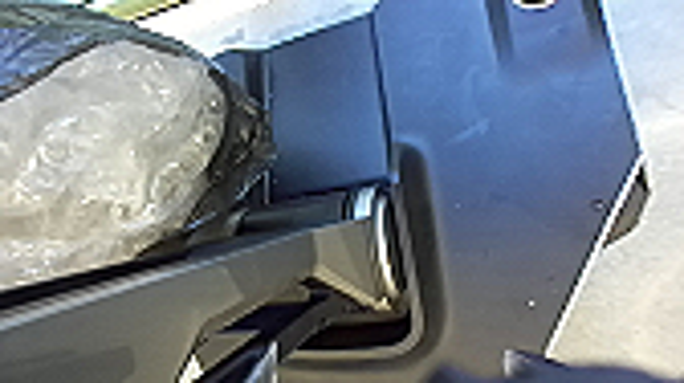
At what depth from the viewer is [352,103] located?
448mm

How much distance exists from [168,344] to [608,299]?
25.92 inches

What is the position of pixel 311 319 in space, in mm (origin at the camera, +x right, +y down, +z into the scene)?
(-21, 90, 258)

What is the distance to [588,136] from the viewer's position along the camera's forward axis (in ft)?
1.143

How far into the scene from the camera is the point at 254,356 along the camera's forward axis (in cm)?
11.3

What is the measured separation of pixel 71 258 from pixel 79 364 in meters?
0.144

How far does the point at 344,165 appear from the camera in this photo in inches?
17.01

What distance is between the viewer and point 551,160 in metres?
0.356

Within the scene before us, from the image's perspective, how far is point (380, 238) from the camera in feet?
1.129

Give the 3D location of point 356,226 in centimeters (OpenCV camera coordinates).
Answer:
(1.3, 3.0, 31.9)

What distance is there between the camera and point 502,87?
382mm

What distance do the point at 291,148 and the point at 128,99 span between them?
254 mm

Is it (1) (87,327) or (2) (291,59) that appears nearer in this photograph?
(1) (87,327)

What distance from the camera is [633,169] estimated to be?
33.2 centimetres

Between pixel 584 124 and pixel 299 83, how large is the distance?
0.334 metres

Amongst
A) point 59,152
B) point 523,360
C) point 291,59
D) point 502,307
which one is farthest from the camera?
point 291,59

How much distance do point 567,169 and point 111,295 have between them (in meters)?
0.374

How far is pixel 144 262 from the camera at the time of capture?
0.186 metres

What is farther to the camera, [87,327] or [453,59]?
[453,59]

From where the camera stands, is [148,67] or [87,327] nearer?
[87,327]

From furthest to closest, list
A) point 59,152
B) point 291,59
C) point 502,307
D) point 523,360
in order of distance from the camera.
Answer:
point 291,59 → point 502,307 → point 59,152 → point 523,360

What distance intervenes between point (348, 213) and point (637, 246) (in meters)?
0.501

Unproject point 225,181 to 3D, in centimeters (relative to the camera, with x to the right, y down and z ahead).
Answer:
(-9.8, -0.9, 31.6)
